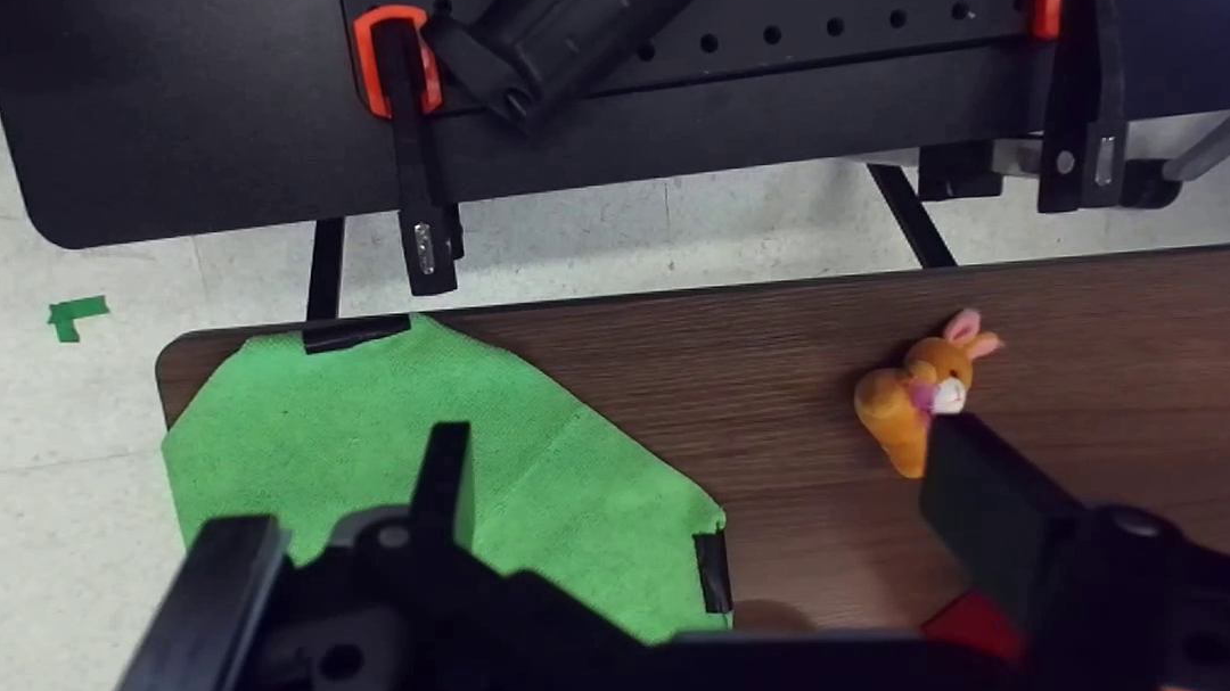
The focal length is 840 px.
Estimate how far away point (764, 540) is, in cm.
45.2
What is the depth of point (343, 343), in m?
0.393
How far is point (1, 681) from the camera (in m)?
1.207
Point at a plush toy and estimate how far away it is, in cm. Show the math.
Location: (894, 416)
Edge pixels: (880, 446), (959, 312)
Apparent size = sqrt((959 - 880)^2 + (446 - 312)^2) = 156 px
Physical size: about 7.8 cm
Distance from the camera = focal length * physical size / apparent size = 840 * 7.8 / 156 = 42.0 cm
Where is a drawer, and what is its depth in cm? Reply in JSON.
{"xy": [977, 623], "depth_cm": 46.6}
